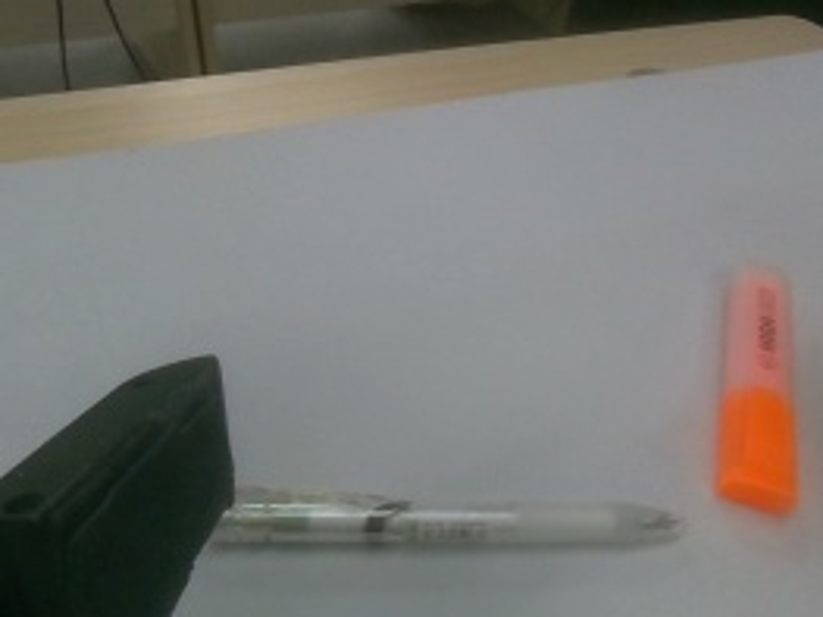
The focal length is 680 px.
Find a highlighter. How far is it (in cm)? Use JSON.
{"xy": [758, 389], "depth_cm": 23.9}
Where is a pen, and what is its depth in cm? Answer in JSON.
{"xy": [442, 521], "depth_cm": 19.8}
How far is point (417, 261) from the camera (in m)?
0.28
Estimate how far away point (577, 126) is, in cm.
37.7
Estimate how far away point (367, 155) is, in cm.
32.9
